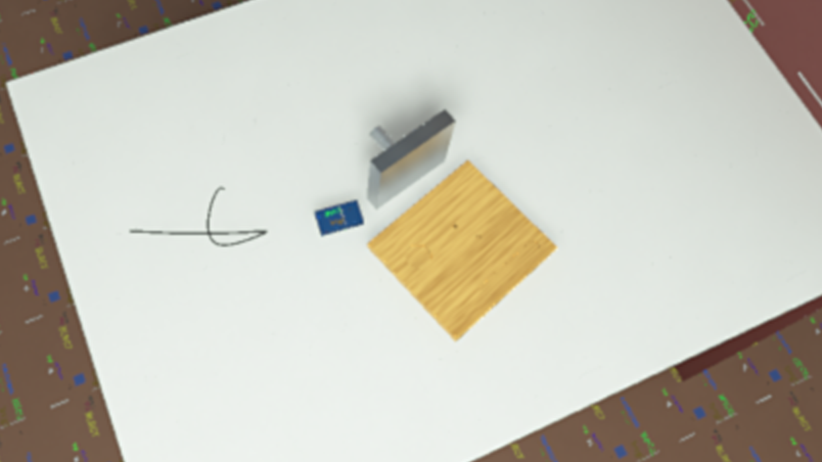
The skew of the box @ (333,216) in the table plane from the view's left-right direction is 18°.
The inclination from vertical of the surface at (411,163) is 1°.
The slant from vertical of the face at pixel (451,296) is 90°.
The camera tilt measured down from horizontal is 69°.
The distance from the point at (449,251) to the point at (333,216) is 0.15 meters.
